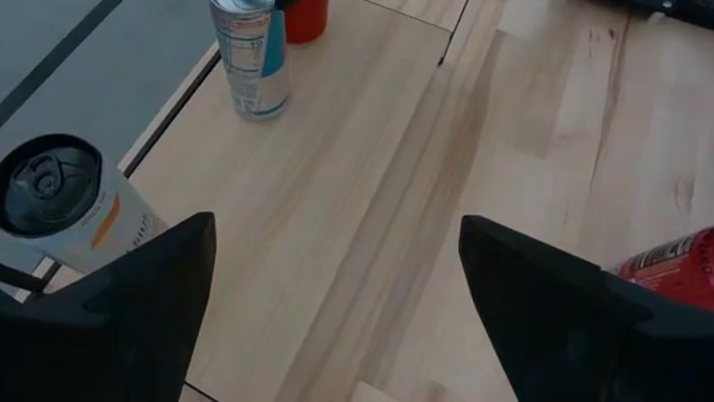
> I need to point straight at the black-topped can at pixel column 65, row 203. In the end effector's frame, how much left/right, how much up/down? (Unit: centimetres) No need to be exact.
It's 12 cm left and 3 cm down.
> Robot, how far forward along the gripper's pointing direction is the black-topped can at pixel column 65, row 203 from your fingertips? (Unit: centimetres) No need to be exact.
That'd be 9 cm.
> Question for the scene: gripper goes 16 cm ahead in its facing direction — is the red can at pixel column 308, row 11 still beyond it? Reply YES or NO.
YES
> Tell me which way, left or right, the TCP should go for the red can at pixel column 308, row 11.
Left, no doubt.
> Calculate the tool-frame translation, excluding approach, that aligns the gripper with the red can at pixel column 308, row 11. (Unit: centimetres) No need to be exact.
Move 1 cm left and 5 cm up.
